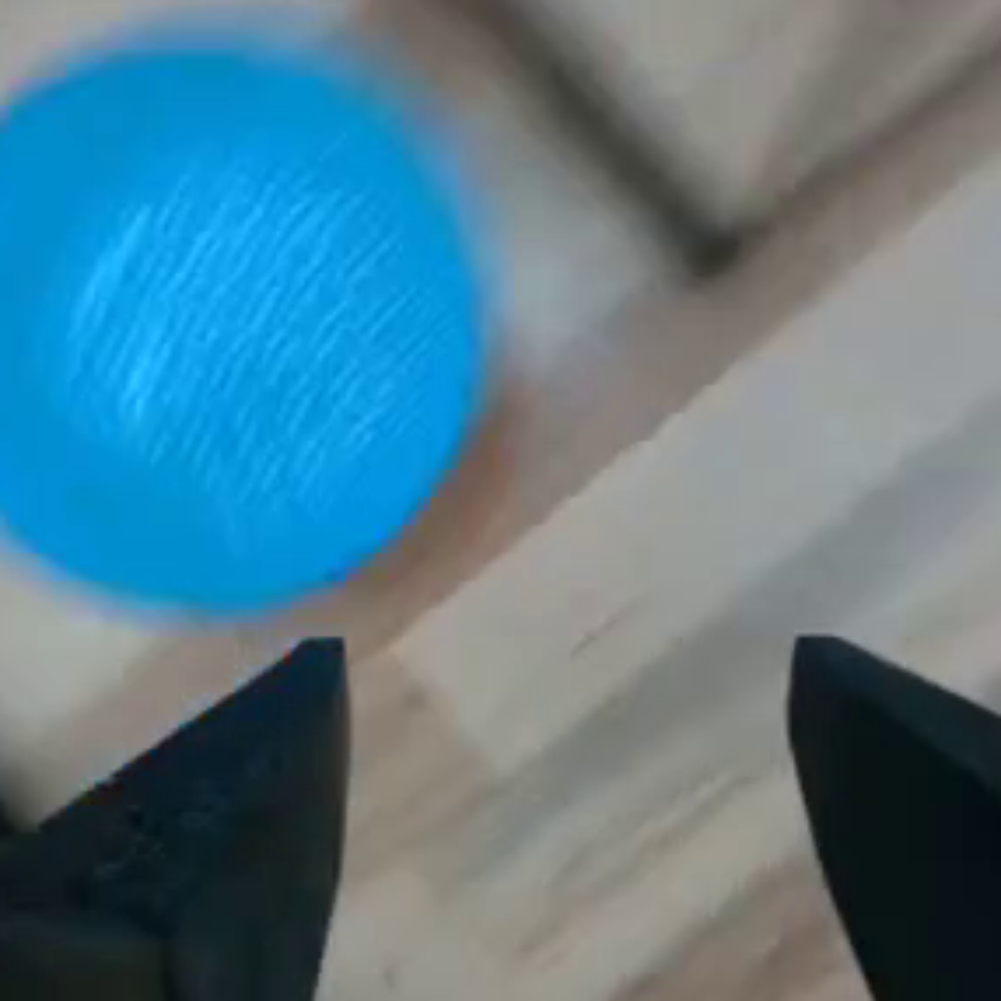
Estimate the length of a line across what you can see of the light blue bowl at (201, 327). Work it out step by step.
Actual span ≈ 12.1 cm
Opposite edges: (201, 36), (201, 610)
Apparent span = 610 - 36 = 574 px
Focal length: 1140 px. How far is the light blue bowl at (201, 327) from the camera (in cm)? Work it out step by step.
Distance = focal length × actual span / apparent span = 1140 × 12.1 / 574 = 24.0 cm
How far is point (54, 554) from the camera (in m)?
0.24
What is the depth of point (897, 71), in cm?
24.2
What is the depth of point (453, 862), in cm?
29.3
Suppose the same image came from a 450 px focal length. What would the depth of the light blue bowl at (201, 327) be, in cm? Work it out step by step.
Distance = focal length × actual span / apparent span = 450 × 12.1 / 574 = 9.5 cm
